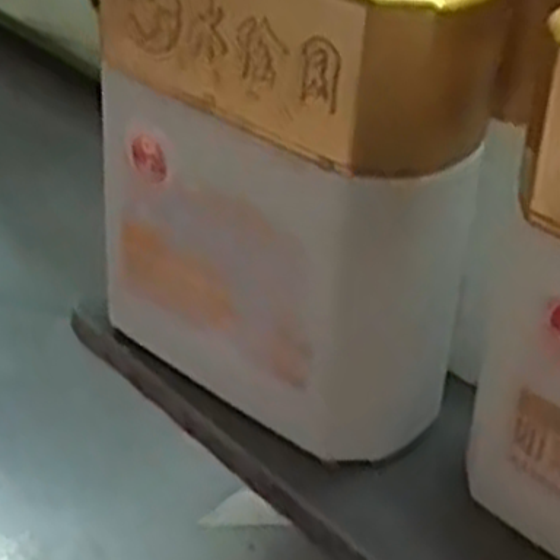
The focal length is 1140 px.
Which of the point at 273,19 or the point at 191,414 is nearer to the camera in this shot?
the point at 273,19

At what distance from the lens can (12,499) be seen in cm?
47.9

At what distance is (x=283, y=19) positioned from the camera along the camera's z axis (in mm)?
263

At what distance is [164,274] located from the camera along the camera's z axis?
34.4cm

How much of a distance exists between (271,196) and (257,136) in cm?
1.6

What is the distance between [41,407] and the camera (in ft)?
1.789

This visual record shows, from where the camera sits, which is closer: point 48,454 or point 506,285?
point 506,285

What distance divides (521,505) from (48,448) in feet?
0.882

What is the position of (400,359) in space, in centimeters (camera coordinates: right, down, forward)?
(3.2, 2.1, 30.6)

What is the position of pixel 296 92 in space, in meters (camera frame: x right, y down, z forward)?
(0.004, -0.045, 0.271)

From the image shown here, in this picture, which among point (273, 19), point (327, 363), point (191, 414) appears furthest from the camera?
point (191, 414)

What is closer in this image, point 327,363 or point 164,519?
point 327,363

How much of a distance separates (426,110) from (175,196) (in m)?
0.088

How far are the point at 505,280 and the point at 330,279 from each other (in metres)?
0.044

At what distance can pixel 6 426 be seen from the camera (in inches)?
20.74

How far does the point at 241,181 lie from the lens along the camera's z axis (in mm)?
303

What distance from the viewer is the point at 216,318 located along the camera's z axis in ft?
1.087

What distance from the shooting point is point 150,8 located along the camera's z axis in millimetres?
292

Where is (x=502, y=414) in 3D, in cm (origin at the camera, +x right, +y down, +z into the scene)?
(5.7, 3.5, 29.1)

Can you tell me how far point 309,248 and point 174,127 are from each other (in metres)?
0.054

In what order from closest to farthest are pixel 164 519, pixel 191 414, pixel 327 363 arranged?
pixel 327 363
pixel 191 414
pixel 164 519

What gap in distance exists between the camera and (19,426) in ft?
1.728

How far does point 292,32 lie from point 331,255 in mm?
56
